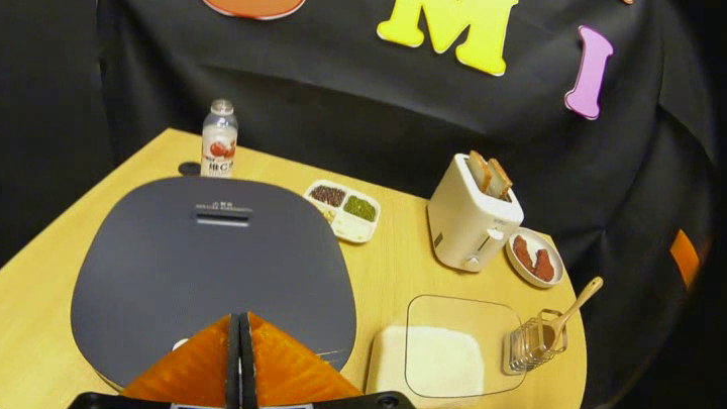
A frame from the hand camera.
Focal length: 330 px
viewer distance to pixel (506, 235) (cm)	51
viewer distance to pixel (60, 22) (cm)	38
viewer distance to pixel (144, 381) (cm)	7
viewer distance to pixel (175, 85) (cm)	67
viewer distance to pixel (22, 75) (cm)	35
